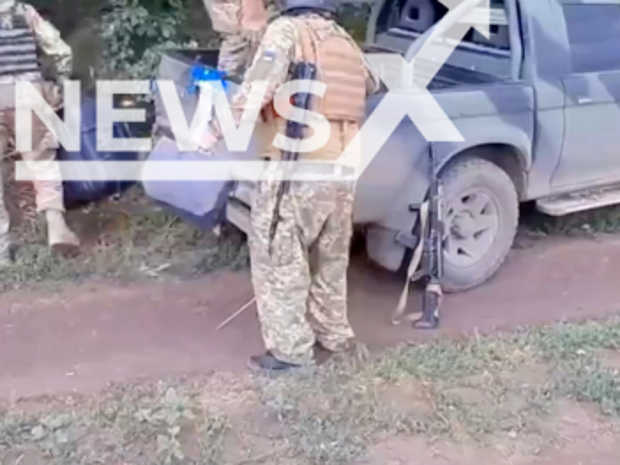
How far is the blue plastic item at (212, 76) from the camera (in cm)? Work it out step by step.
Endpoints: (189, 77), (231, 82)
Real size ≈ 21.4 cm
Size in pixels = √((231 − 189)² + (82 − 77)²) = 42 px
Focal length ≈ 910 px
Depth = focal length × real size ÷ size in pixels = 910 × 21.4 ÷ 42 = 463.7 cm
